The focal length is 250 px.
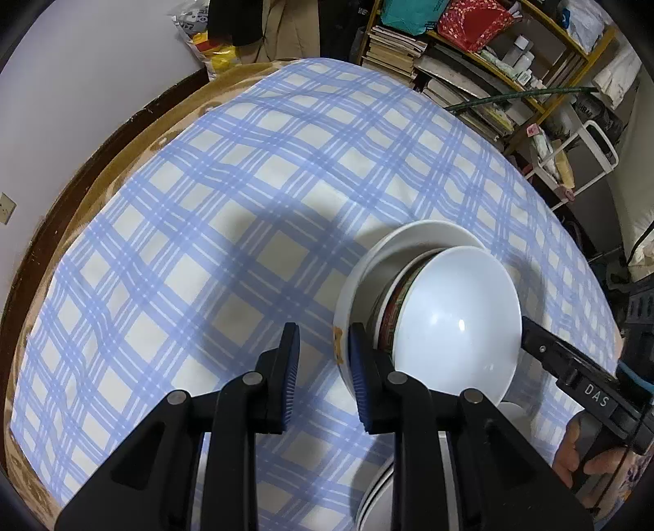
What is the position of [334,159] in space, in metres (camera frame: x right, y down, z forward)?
(0.010, -0.097, 0.217)

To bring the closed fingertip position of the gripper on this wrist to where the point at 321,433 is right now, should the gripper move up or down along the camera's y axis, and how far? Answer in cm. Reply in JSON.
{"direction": "down", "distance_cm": 8.6}

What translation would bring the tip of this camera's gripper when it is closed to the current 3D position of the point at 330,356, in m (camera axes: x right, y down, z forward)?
(0.005, 0.028, 0.037)

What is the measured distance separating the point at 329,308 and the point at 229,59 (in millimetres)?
940

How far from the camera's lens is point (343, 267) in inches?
7.34

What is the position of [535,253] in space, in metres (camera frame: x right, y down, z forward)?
(0.270, -0.016, 0.237)

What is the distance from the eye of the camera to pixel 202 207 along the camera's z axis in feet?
0.62

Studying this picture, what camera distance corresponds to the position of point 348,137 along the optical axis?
0.757 ft

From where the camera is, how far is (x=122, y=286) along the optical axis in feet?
0.53

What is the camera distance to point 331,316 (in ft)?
0.57

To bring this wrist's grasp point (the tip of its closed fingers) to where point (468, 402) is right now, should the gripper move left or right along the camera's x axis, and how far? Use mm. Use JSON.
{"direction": "right", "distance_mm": 46}

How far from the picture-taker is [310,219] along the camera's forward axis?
0.19m

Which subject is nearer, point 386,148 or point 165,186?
point 165,186

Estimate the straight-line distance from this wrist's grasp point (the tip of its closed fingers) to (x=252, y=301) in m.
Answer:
0.07

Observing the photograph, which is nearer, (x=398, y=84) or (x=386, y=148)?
(x=386, y=148)

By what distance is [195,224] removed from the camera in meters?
0.18

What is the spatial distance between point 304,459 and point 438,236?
0.602 feet

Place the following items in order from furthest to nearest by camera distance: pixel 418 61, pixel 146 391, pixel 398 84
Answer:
pixel 418 61 → pixel 398 84 → pixel 146 391

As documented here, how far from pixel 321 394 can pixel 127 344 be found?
0.503 ft

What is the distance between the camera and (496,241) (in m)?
0.23

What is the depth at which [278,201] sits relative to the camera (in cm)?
19.6

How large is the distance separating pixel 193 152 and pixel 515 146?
3.416 ft

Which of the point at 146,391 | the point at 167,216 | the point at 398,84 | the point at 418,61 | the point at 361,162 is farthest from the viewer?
the point at 418,61

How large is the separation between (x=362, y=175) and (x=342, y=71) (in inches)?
8.82

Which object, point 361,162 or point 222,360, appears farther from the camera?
point 361,162

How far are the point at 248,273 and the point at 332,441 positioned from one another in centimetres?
14.0

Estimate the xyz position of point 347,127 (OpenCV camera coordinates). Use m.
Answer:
(0.025, -0.145, 0.236)
